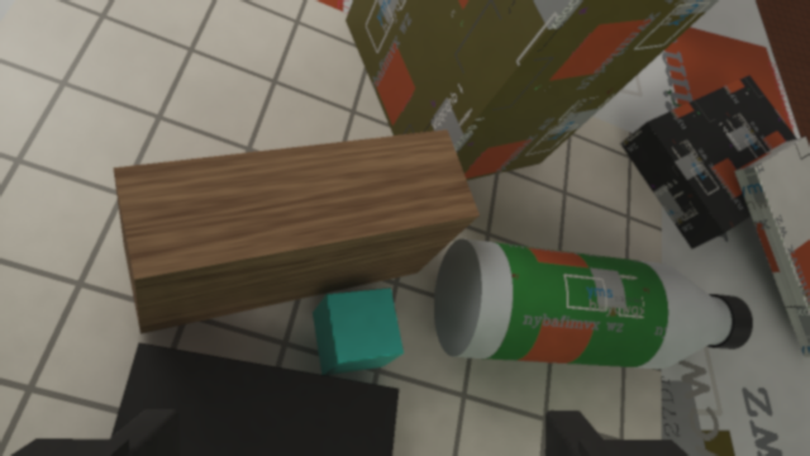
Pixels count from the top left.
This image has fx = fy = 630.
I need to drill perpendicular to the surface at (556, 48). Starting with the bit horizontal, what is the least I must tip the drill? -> 0 degrees.
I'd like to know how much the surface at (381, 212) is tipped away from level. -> 0 degrees.
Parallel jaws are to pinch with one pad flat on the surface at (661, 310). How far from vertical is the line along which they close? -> 14 degrees.
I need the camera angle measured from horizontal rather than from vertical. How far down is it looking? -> 59 degrees.
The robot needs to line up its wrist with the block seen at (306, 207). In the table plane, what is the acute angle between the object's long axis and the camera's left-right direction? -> 19 degrees.
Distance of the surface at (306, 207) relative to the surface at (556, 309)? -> 12.4 cm.
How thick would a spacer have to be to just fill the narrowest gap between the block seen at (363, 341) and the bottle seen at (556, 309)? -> 2.8 cm.
